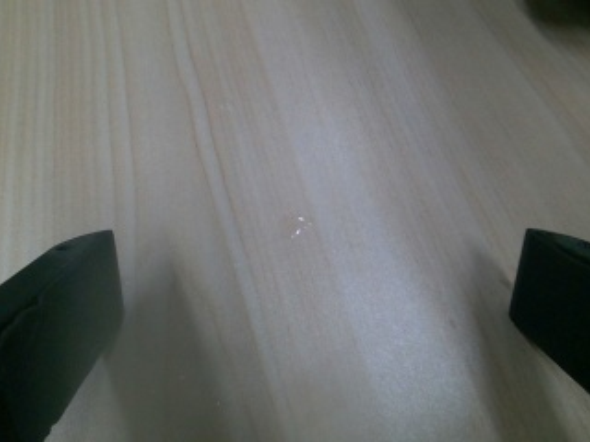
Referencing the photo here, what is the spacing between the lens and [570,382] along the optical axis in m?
0.092

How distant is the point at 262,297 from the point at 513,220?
71 millimetres

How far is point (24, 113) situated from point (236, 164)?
0.070 metres

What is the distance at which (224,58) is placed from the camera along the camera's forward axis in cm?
13.5

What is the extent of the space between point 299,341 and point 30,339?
5.6 centimetres

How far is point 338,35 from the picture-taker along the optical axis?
14.1 cm

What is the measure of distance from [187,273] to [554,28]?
152mm

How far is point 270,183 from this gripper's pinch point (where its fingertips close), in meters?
0.021

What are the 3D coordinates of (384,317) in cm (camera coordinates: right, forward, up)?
(2.1, 9.7, -2.3)

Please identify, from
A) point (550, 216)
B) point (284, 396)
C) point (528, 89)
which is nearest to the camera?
point (284, 396)

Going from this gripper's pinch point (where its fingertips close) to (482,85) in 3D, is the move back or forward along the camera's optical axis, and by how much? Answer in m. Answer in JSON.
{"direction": "forward", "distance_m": 0.020}

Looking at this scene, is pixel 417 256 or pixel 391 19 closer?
pixel 417 256

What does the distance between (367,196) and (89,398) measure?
0.084 metres

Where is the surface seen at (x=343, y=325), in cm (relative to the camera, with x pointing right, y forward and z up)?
(1.2, 9.6, -2.5)

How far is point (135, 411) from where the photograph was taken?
86 mm

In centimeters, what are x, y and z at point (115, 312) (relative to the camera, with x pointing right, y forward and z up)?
(-3.9, 8.5, -2.0)

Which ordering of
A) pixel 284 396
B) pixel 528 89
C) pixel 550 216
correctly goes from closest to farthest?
1. pixel 284 396
2. pixel 550 216
3. pixel 528 89

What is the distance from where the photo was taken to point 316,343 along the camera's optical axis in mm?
94

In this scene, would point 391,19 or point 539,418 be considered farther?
point 391,19

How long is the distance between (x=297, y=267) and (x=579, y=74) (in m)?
0.117

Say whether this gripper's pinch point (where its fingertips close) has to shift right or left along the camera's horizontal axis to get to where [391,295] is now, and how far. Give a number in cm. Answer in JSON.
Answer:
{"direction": "right", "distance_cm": 1.9}

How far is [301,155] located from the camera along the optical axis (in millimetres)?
118

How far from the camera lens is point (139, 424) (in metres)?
0.085

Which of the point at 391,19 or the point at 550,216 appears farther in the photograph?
the point at 391,19

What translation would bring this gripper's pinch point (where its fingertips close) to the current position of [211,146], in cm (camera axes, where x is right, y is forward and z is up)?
(-2.9, 0.5, 2.9)

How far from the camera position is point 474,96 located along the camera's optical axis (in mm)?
130

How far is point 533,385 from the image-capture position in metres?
0.091
